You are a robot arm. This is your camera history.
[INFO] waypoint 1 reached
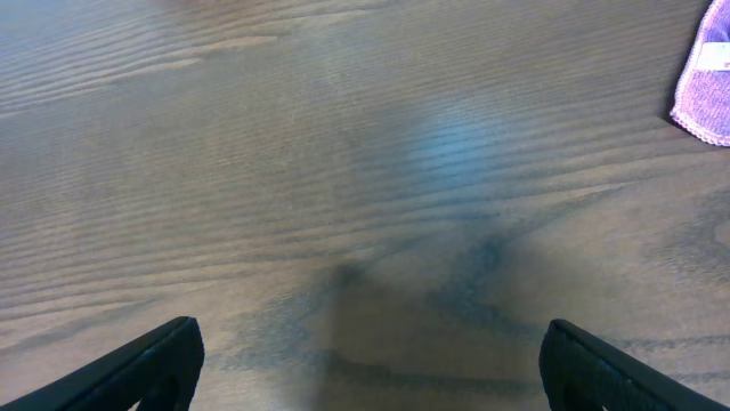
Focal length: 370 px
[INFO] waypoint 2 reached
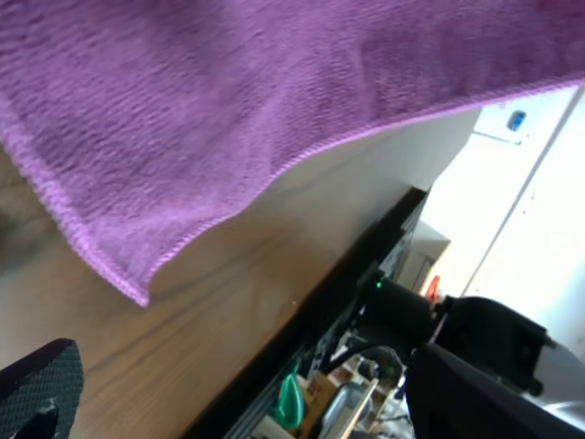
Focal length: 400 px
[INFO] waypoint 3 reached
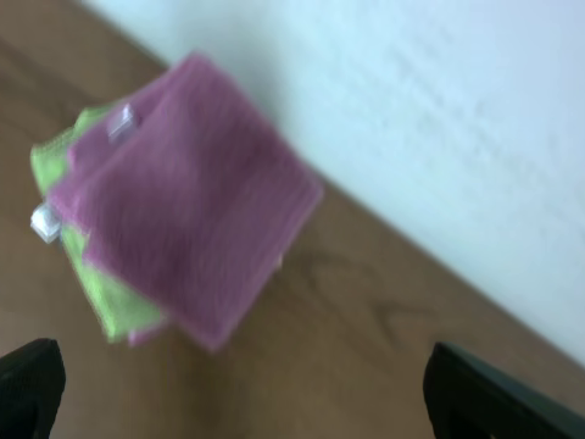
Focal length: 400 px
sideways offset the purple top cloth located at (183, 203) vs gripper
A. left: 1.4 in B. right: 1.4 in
A
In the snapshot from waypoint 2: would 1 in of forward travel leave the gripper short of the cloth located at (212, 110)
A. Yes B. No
A
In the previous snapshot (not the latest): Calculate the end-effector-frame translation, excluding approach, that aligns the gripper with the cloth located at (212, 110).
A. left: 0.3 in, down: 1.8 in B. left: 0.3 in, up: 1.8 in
B
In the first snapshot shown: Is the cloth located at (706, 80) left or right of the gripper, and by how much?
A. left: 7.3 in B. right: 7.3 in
B
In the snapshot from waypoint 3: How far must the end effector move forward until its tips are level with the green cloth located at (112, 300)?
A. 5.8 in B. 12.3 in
A
